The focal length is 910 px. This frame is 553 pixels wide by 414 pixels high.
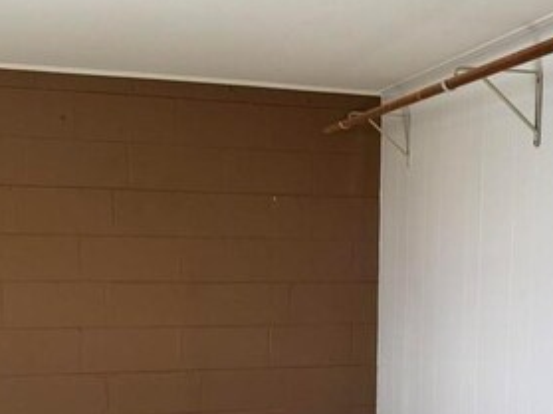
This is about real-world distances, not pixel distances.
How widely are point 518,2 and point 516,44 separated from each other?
453 mm

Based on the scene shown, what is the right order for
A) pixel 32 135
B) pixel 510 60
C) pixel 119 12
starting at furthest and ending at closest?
pixel 32 135, pixel 119 12, pixel 510 60

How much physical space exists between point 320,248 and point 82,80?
1.35m

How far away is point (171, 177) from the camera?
4395 mm

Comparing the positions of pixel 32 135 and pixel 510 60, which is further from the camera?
pixel 32 135

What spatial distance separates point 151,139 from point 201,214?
0.41 meters

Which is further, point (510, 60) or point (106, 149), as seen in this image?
point (106, 149)

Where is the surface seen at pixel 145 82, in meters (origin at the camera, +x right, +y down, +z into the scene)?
(-0.59, -0.57, 4.39)

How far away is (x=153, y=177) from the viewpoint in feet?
14.4

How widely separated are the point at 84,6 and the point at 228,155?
1571 millimetres

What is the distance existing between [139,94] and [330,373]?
1.63 m

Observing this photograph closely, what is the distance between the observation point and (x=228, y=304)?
4454 millimetres

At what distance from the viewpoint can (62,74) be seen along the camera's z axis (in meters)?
4.31

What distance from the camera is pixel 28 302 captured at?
4.28m

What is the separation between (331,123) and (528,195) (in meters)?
1.79

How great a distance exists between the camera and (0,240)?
4.26m

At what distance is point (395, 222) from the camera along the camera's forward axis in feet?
14.3

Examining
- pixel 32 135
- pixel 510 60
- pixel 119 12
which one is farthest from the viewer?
pixel 32 135

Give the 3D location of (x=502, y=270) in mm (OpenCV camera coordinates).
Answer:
(779, 216, 3061)

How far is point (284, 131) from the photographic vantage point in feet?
14.8

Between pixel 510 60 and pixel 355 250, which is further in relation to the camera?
pixel 355 250

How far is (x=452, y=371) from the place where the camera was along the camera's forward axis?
139 inches

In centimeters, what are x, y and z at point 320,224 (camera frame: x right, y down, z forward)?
(22, 9, 455)
